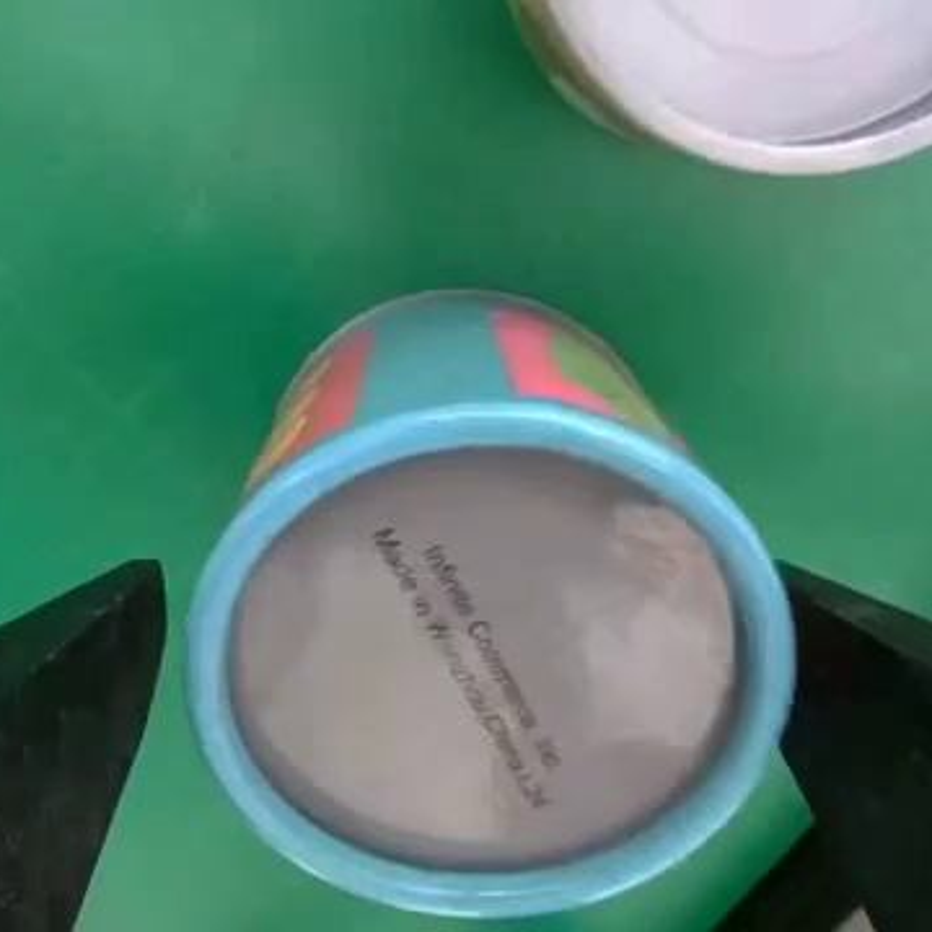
Question: Reading the picture like a line of English text, which of the blue-rimmed can located at (493, 645) or the white-topped can located at (811, 63) would you reach first?
Answer: the blue-rimmed can

Question: If the blue-rimmed can located at (493, 645) tows the white-topped can located at (811, 63) behind it, which way is the pair heading in the image, left or right?
Answer: left

